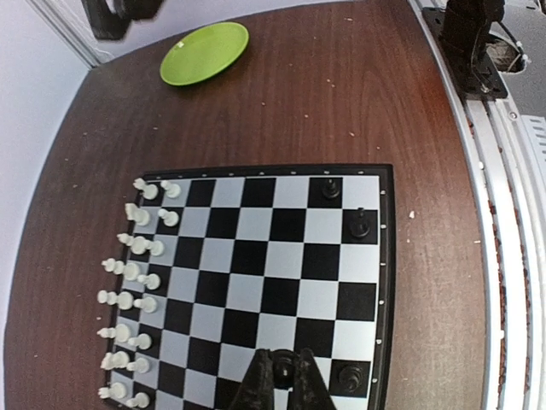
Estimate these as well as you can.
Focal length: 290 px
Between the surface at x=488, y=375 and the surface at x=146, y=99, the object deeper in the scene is the surface at x=146, y=99.
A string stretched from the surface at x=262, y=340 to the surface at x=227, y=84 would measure 32.4cm.
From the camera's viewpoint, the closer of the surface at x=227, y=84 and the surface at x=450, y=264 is the surface at x=450, y=264.
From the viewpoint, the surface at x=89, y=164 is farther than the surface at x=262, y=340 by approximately 16.8cm.
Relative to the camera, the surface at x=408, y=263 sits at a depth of 23.2cm.
